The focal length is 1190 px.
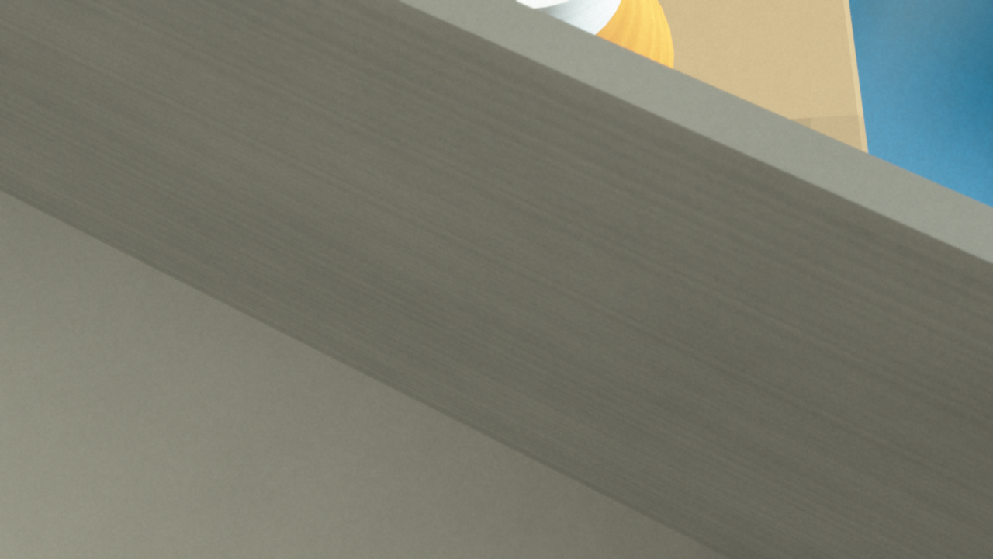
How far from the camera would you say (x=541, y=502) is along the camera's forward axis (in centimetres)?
25.3

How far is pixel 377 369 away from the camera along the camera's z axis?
0.251m

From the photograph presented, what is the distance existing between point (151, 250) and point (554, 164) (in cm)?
16.0

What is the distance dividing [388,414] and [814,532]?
0.330ft

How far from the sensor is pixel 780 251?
0.356 feet

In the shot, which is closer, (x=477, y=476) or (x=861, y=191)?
(x=861, y=191)

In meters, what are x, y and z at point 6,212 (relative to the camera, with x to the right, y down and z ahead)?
(-0.114, -0.016, 0.277)

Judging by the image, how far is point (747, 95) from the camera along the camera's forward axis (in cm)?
28.8

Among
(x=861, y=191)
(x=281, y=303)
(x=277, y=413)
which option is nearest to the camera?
(x=861, y=191)

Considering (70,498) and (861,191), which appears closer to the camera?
(861,191)

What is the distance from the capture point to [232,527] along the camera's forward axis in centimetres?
25.2

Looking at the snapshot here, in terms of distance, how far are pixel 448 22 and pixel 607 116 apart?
16 mm

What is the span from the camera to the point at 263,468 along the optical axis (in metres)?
0.256

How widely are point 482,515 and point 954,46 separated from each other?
2.895ft

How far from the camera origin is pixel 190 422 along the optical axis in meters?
0.260

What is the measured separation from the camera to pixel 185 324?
267 mm

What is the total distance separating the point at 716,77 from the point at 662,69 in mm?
198

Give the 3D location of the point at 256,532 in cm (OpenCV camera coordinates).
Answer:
(-5.1, 5.3, 25.2)

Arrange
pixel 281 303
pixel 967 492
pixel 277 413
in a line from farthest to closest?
pixel 277 413, pixel 281 303, pixel 967 492

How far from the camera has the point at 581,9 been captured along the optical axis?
159mm

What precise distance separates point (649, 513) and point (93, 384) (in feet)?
0.409

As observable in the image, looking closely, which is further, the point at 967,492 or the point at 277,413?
the point at 277,413

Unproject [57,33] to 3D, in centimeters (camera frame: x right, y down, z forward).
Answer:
(-5.7, -3.2, 15.4)
